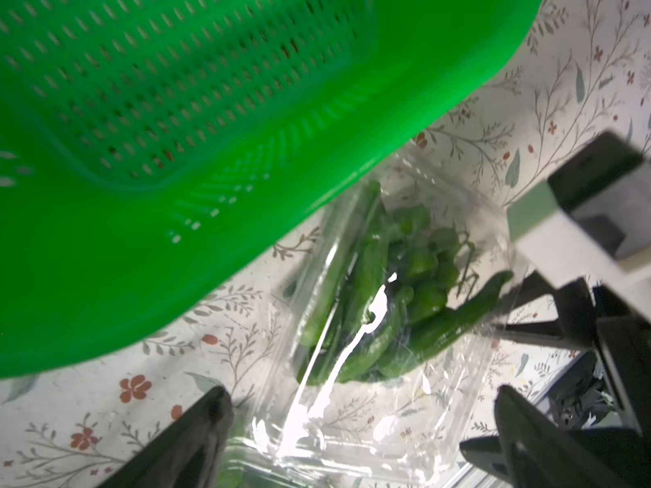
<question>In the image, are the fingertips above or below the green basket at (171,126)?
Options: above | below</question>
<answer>below</answer>
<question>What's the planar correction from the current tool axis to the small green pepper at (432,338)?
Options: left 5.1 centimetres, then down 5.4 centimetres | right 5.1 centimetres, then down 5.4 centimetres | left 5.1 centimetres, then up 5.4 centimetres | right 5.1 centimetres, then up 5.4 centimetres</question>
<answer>right 5.1 centimetres, then down 5.4 centimetres</answer>
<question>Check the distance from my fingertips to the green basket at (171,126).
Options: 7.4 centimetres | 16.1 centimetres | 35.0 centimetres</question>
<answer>16.1 centimetres</answer>
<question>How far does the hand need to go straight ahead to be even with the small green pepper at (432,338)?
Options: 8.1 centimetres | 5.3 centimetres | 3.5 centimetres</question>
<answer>8.1 centimetres</answer>
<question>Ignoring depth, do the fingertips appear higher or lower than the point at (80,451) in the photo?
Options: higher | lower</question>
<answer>higher</answer>
